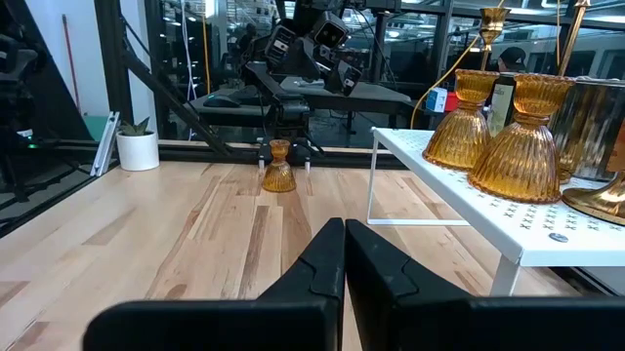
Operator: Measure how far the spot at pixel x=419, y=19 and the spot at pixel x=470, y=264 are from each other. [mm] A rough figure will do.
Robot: ~3104 millimeters
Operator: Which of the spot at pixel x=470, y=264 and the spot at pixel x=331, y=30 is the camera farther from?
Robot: the spot at pixel x=331, y=30
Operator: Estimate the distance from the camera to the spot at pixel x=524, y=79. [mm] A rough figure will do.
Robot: ~231 millimeters
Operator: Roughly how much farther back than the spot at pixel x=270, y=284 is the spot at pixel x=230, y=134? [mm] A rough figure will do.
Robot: ~686 millimeters
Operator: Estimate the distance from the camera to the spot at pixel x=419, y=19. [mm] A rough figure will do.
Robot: ~2977 millimeters
